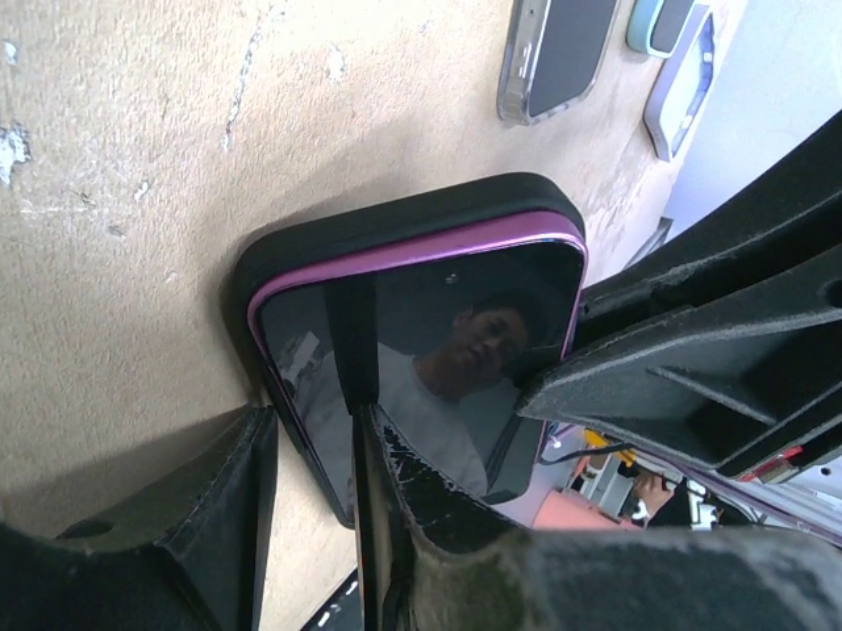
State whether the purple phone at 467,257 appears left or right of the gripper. right
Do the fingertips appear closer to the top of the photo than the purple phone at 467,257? no
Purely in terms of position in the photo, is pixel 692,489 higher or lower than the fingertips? lower
